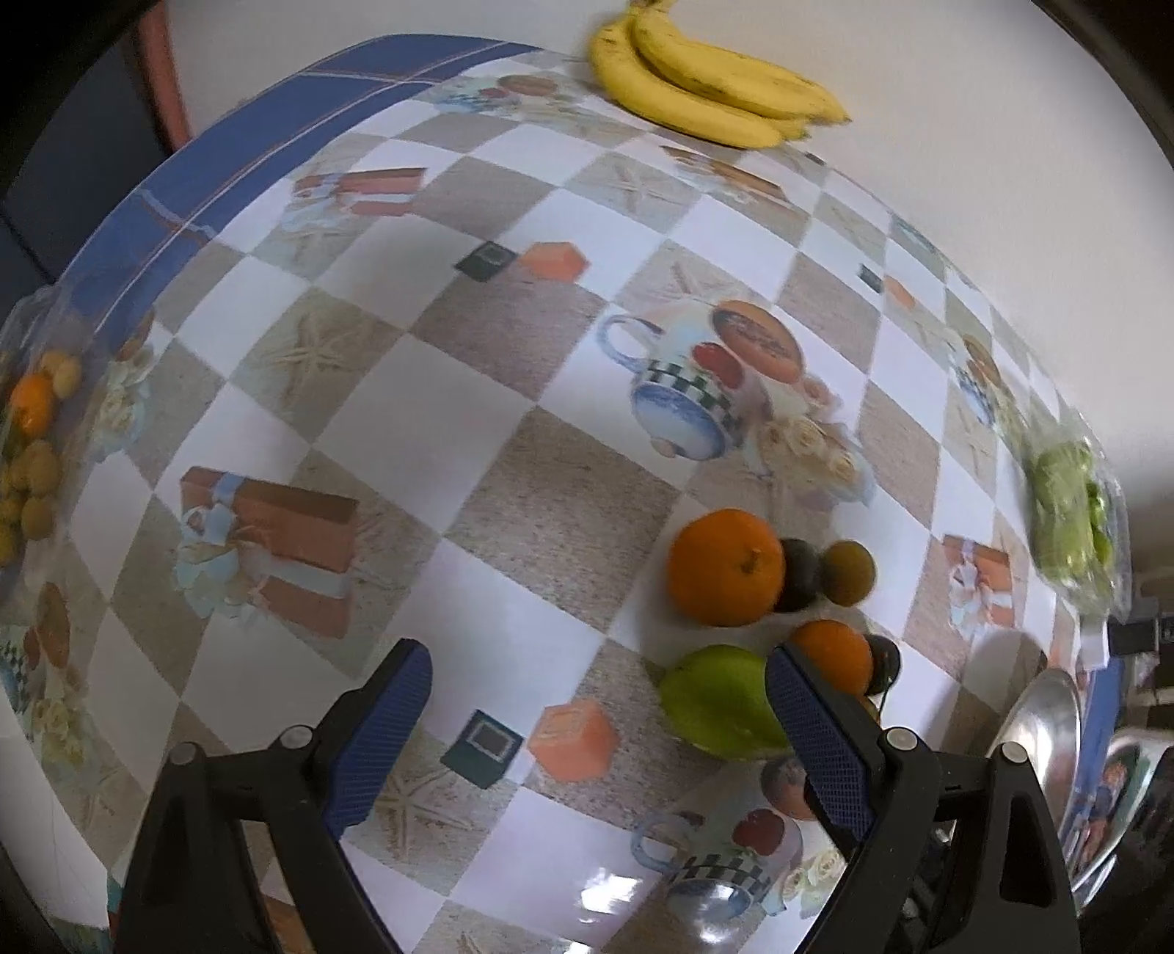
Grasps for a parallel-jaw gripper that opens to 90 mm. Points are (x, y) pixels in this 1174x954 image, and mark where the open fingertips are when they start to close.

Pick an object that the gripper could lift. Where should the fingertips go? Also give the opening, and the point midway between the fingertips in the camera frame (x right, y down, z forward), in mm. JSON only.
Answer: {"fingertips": [[609, 568], [797, 569]], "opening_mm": 74, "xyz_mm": [41, 19, 155]}

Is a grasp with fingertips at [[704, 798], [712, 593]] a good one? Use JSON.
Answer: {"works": false, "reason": "blocked"}

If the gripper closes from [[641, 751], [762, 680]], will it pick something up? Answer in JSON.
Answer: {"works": true}

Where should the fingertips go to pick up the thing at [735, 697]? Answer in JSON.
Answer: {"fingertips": [[663, 636], [744, 771]]}

